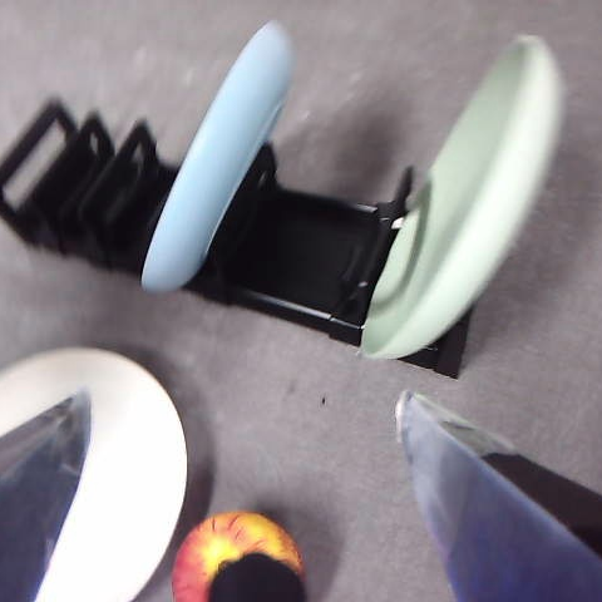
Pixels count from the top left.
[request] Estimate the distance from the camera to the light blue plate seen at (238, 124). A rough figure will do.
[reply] The picture puts the light blue plate seen at (238, 124) at a depth of 31cm.
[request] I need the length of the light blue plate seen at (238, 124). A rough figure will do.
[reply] Lengthwise, the light blue plate seen at (238, 124) comes in at around 18cm.
